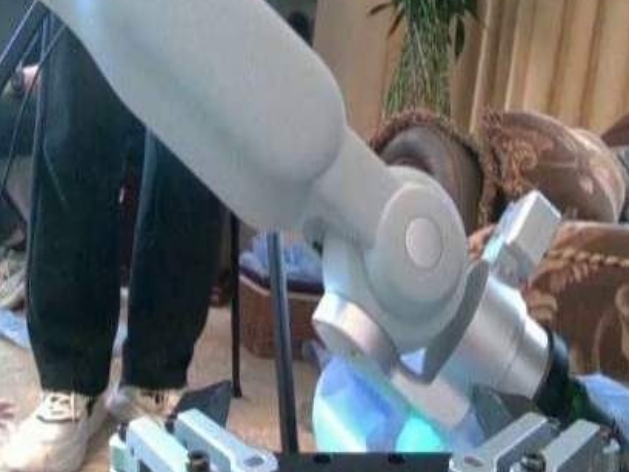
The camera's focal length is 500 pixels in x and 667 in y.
nearer the camera? the spot at (59, 311) or the spot at (572, 196)
spot at (59, 311)
Camera-wise, the spot at (479, 197) or the spot at (571, 229), which is closer?
spot at (571, 229)
Is the spot at (565, 180) nearer to the camera than the spot at (569, 306), or the other way round?
spot at (569, 306)
Tell me the distance from the viewpoint to the spot at (486, 69). I need it in inches. A rough figure will do. Just the number.
109
Please estimate how far the spot at (565, 180) lies from the spot at (486, 69). I need it in inches. A rough figure will do. Just the number.
73
